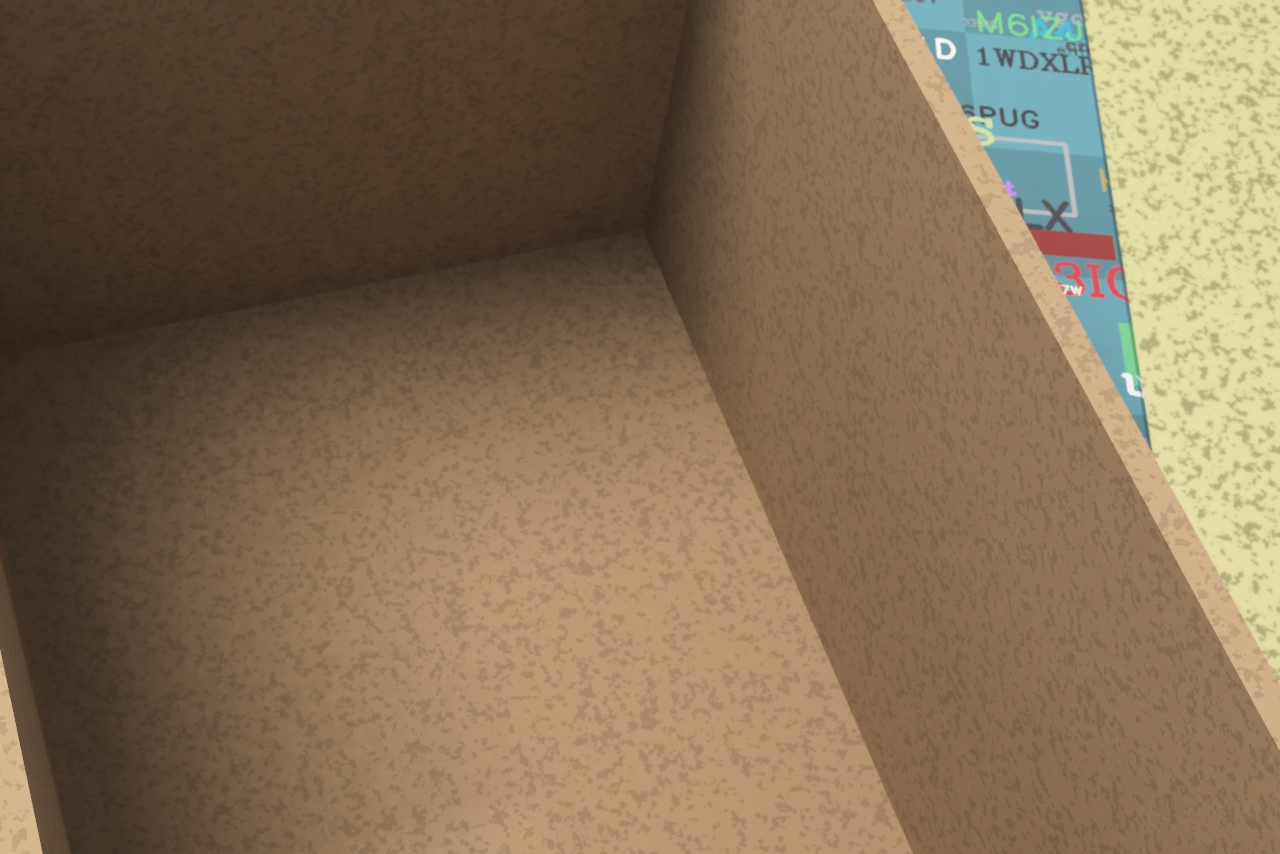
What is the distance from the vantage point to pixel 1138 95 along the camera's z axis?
5.109 feet

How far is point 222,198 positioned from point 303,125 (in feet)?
0.100

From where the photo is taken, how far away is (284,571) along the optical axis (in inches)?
20.19

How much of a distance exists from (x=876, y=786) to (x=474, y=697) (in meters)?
0.100

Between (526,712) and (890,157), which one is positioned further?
(526,712)

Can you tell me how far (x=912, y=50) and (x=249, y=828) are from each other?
0.232 m

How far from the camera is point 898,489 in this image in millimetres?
453

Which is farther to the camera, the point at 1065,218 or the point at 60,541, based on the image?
the point at 1065,218

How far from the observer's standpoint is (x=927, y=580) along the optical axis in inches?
17.65

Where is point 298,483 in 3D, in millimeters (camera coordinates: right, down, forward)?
(-88, 14, 527)

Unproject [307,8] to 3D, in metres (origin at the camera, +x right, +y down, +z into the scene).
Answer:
(-0.076, -0.096, 0.469)

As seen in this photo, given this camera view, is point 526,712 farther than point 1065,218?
No

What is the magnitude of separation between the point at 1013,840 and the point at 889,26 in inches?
6.77

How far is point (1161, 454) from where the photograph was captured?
137.5 cm

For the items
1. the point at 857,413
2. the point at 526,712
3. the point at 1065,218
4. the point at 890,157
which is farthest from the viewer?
the point at 1065,218

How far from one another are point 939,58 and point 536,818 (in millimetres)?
287

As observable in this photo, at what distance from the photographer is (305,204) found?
52.7 cm

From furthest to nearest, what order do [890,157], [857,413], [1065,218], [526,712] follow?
[1065,218] > [526,712] > [857,413] > [890,157]

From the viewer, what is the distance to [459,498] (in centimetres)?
53.1

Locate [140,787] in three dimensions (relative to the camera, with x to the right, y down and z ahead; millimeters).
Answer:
(-116, 84, 477)

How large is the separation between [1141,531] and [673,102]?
22.4 cm

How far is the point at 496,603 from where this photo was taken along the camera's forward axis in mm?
515

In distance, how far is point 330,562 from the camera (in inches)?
20.31
